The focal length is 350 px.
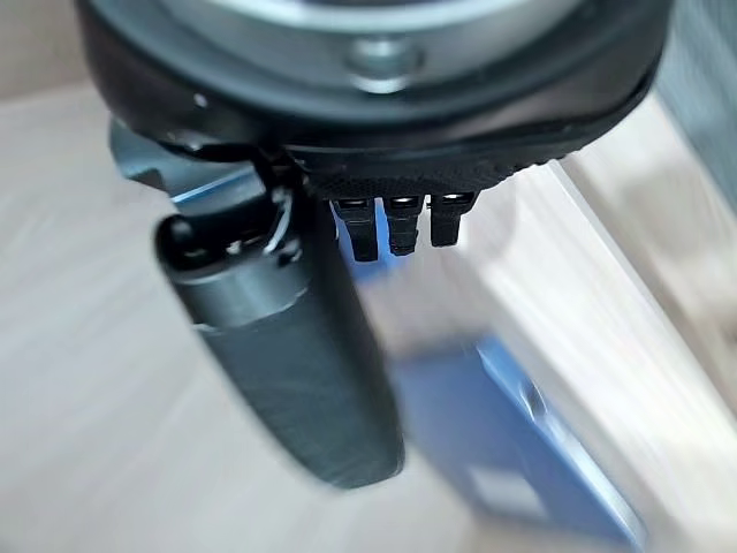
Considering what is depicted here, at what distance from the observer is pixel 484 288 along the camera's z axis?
269 mm

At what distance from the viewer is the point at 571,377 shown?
272 millimetres

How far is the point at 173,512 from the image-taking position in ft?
1.047

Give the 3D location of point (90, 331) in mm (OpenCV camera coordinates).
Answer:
(-261, 42, 329)

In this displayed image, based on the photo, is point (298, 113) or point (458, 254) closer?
point (298, 113)

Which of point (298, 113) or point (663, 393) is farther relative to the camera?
point (663, 393)

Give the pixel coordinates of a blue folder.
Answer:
[507,462]

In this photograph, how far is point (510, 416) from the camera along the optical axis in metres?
0.315

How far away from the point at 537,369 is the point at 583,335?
5.4cm

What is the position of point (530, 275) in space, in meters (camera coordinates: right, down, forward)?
(0.113, -0.008, 0.241)

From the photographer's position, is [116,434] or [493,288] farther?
[116,434]

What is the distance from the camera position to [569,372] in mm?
271

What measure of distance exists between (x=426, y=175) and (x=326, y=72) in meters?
0.027

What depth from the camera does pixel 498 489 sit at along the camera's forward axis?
1.339ft

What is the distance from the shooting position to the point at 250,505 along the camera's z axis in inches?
14.05

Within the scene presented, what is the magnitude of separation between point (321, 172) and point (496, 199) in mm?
190

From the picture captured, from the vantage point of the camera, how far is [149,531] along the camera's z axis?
12.12 inches

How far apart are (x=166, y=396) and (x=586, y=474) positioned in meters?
0.400
